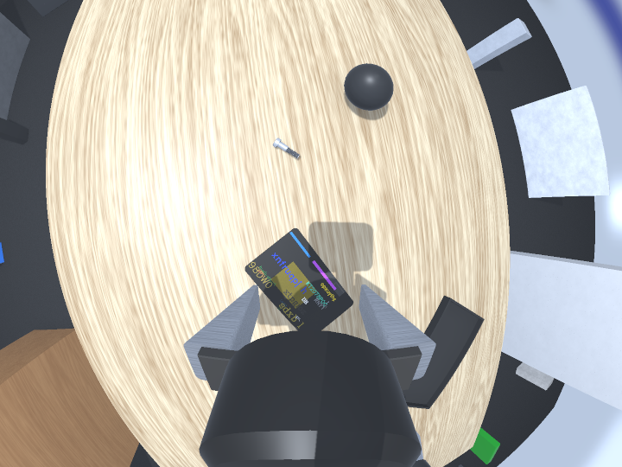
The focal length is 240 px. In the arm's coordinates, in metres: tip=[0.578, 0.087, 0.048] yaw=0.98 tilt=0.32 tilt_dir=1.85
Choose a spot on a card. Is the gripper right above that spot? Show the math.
Card: at (299, 283)
Spot straight below the gripper: (296, 277)
Offset right in the image: about 0.002 m
Offset up in the image: about -0.005 m
Image right, in the arm's axes = (cos(yaw), sin(yaw)) = (cos(0.98), sin(0.98)) = (0.557, 0.830)
Image up, in the arm's axes = (-sin(yaw), cos(yaw)) = (-0.830, 0.557)
Move = offset right * image right + offset up * image up = 0.002 * (0.557, 0.830) + (-0.005) * (-0.830, 0.557) = (0.005, -0.001) m
New position = tip + move = (0.578, 0.087) + (0.005, -0.001) = (0.583, 0.086) m
Length of the move = sqrt(0.005^2 + (-0.001)^2) = 0.005 m
Lined up (within 0.02 m)? 0.005 < 0.02, so yes
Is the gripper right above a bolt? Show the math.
Bolt: at (285, 148)
Spot straight below the gripper: (296, 277)
Offset right in the image: about -0.009 m
Offset up in the image: about 0.103 m
Image right, in the arm's axes = (cos(yaw), sin(yaw)) = (cos(0.98), sin(0.98)) = (0.557, 0.830)
Image up, in the arm's axes = (-sin(yaw), cos(yaw)) = (-0.830, 0.557)
Move = offset right * image right + offset up * image up = -0.009 * (0.557, 0.830) + 0.103 * (-0.830, 0.557) = (-0.091, 0.050) m
New position = tip + move = (0.578, 0.087) + (-0.091, 0.050) = (0.487, 0.137) m
Length of the move = sqrt((-0.091)^2 + 0.050^2) = 0.104 m
Lined up (within 0.02 m)? 0.104 >= 0.02, so no
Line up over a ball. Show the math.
Ball: at (368, 86)
Spot straight below the gripper: (296, 277)
Offset right in the image: about 0.049 m
Offset up in the image: about 0.151 m
Image right, in the arm's axes = (cos(yaw), sin(yaw)) = (cos(0.98), sin(0.98)) = (0.557, 0.830)
Image up, in the arm's axes = (-sin(yaw), cos(yaw)) = (-0.830, 0.557)
Move = offset right * image right + offset up * image up = 0.049 * (0.557, 0.830) + 0.151 * (-0.830, 0.557) = (-0.098, 0.125) m
New position = tip + move = (0.578, 0.087) + (-0.098, 0.125) = (0.480, 0.212) m
Length of the move = sqrt((-0.098)^2 + 0.125^2) = 0.159 m
Lined up before moving (within 0.02 m)? 0.159 >= 0.02, so no
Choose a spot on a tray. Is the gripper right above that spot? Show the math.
Tray: at (446, 352)
Spot straight below the gripper: (296, 277)
Offset right in the image: about 0.179 m
Offset up in the image: about -0.109 m
Image right, in the arm's axes = (cos(yaw), sin(yaw)) = (cos(0.98), sin(0.98)) = (0.557, 0.830)
Image up, in the arm's axes = (-sin(yaw), cos(yaw)) = (-0.830, 0.557)
Move = offset right * image right + offset up * image up = 0.179 * (0.557, 0.830) + (-0.109) * (-0.830, 0.557) = (0.190, 0.088) m
New position = tip + move = (0.578, 0.087) + (0.190, 0.088) = (0.768, 0.175) m
Length of the move = sqrt(0.190^2 + 0.088^2) = 0.209 m
Lined up (within 0.02 m)? 0.209 >= 0.02, so no
